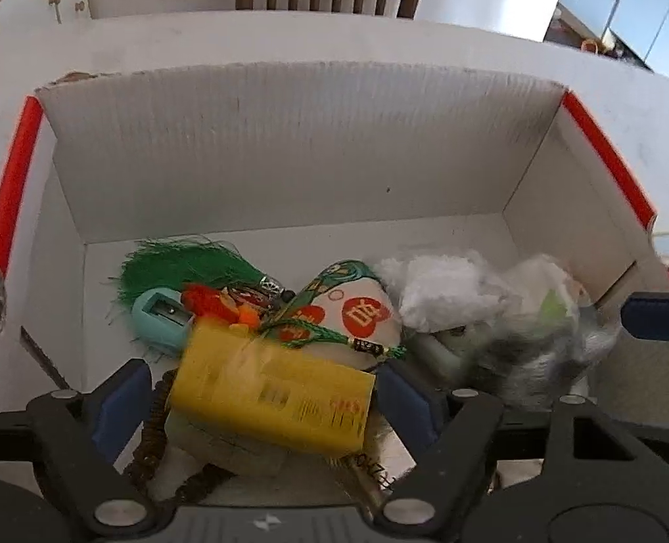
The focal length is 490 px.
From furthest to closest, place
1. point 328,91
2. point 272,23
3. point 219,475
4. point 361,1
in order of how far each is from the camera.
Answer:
point 361,1 > point 272,23 > point 328,91 > point 219,475

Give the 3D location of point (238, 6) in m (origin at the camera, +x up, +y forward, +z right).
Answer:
(0.582, 0.950, -0.197)

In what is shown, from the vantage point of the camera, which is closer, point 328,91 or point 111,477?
point 111,477

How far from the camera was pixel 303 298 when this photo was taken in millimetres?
224

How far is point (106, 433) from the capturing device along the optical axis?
10.0cm

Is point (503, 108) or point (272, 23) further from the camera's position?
point (272, 23)

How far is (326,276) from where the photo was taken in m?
0.239

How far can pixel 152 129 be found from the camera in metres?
0.213

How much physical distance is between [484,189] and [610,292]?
110 millimetres

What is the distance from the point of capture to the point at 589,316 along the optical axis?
0.750ft

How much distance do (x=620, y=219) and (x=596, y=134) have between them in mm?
48

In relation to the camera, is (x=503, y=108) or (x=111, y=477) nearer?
(x=111, y=477)

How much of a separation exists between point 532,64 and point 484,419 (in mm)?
510

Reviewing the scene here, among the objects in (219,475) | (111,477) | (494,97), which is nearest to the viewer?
(111,477)

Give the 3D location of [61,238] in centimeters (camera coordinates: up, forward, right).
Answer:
(1.5, 21.1, -13.1)

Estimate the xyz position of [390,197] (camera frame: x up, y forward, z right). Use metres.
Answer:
(0.044, 0.294, 0.034)

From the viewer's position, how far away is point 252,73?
0.206 metres

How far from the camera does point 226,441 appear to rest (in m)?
0.187

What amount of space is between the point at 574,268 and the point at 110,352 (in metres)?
0.259

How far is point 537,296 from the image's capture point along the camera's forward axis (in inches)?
9.18

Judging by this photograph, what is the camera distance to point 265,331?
0.710 feet

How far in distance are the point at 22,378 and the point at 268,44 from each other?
0.371 m

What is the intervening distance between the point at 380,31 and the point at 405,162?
26.2 centimetres
